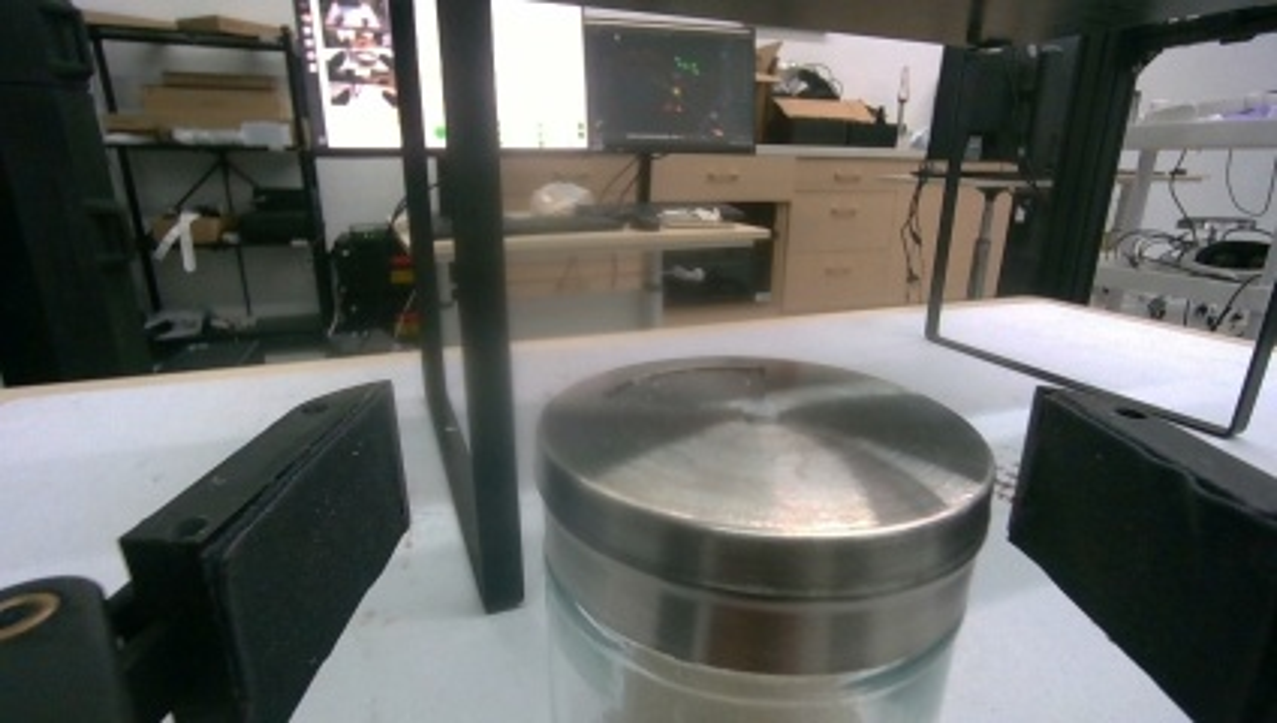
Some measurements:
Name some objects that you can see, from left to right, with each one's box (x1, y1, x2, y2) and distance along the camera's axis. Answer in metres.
- black computer tower: [0, 0, 151, 386]; 1.785 m
- cardboard box: [102, 111, 160, 136]; 2.411 m
- cardboard box: [142, 84, 292, 130]; 2.397 m
- cardboard box: [151, 217, 235, 244]; 2.481 m
- cardboard box: [163, 69, 280, 90]; 2.393 m
- computer monitor: [295, 0, 587, 151]; 1.323 m
- computer monitor: [584, 18, 756, 154]; 1.647 m
- wooden drawer cabinet: [654, 154, 795, 202]; 2.635 m
- cardboard box: [768, 96, 898, 148]; 2.797 m
- wooden drawer cabinet: [783, 250, 904, 313]; 3.050 m
- wooden drawer cabinet: [789, 190, 898, 253]; 2.916 m
- computer monitor: [928, 39, 1075, 178]; 1.804 m
- white shelf: [1123, 117, 1277, 151]; 1.381 m

